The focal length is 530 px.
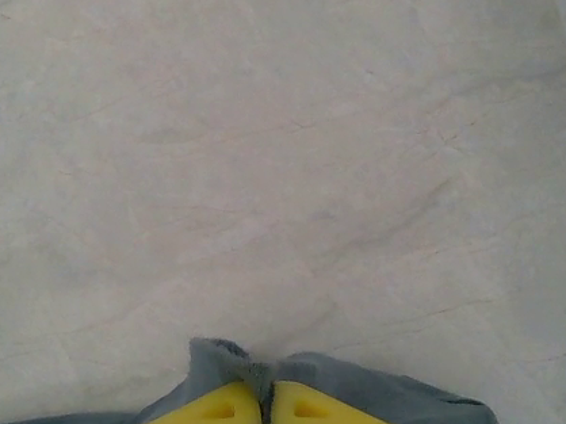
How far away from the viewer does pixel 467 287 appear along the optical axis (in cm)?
28.7

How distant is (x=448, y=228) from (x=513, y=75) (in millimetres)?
101

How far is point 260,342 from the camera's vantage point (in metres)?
0.30

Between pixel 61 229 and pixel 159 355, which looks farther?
pixel 61 229

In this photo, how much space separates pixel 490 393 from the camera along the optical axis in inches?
10.66

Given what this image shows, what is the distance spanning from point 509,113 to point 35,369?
31.8 cm

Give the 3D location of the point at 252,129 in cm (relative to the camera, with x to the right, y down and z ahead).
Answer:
(-2.0, -5.2, 33.6)

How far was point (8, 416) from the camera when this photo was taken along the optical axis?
1.010 feet

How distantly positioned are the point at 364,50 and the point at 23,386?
0.29 meters

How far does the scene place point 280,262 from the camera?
0.31 m

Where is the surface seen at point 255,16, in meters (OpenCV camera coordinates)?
(-0.019, -0.132, 0.360)

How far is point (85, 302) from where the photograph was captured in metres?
0.32

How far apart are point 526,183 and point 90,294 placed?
0.26 metres

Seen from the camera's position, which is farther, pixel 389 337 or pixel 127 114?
pixel 127 114

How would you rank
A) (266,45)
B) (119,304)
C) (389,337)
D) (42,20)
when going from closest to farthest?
(389,337) → (119,304) → (266,45) → (42,20)

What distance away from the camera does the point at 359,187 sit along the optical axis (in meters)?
0.31

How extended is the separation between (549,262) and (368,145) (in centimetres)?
11.6

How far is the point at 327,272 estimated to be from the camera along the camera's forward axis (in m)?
0.30

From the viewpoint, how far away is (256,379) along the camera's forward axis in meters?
0.09

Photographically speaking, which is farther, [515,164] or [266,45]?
[266,45]

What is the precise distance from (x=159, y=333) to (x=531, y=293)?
0.20 m

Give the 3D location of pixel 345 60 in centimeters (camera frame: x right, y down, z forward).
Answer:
(3.9, -9.6, 33.8)

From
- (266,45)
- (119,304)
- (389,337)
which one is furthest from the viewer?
(266,45)
